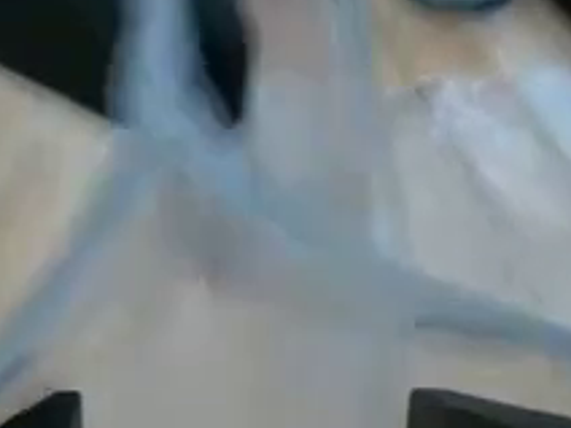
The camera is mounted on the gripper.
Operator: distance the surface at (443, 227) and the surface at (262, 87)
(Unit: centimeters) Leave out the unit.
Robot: 12.1
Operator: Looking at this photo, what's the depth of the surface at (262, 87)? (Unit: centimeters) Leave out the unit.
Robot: 43.4
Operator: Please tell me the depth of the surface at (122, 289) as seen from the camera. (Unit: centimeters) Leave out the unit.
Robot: 33.1
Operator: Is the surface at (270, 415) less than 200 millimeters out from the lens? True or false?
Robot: False.
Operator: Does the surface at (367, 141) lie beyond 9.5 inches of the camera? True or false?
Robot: True.
